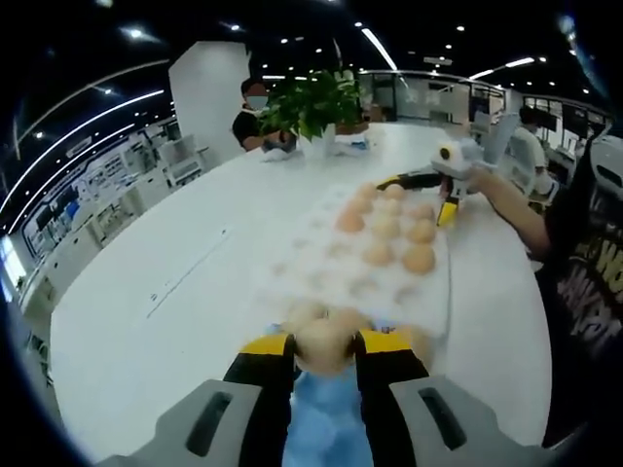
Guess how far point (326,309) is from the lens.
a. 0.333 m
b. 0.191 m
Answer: b. 0.191 m
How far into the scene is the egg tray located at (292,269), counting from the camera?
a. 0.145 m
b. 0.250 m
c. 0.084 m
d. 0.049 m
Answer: b. 0.250 m
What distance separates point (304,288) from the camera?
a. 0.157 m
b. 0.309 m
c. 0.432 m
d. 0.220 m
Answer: d. 0.220 m
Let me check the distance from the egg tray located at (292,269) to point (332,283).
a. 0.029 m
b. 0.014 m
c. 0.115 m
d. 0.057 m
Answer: d. 0.057 m
